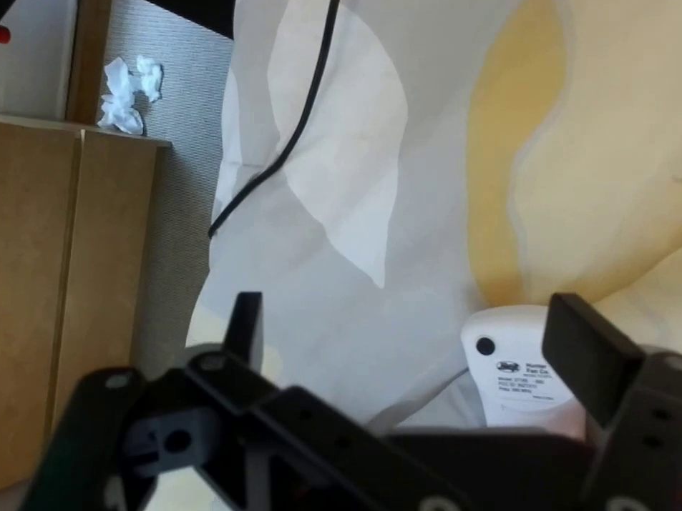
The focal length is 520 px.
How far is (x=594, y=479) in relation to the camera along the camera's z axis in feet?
0.250

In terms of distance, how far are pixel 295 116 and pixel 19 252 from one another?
962 millimetres

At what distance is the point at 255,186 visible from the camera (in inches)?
14.21

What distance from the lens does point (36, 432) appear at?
3.941 feet

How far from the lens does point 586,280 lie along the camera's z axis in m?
0.275

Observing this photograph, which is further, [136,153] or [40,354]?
[136,153]

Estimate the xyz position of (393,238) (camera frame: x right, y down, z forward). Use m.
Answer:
(0.030, -0.010, 0.311)

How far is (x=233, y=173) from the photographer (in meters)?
0.379

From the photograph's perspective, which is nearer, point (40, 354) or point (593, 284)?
point (593, 284)

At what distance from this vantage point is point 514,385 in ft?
0.897

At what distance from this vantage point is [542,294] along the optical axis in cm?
28.3

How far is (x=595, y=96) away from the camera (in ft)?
0.834

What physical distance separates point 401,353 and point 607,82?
6.99 inches

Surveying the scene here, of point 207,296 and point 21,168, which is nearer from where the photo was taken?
point 207,296

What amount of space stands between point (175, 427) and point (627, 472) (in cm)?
8.2

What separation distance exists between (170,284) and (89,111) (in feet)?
1.963

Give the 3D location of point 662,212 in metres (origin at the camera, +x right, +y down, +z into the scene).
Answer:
(0.152, -0.020, 0.262)
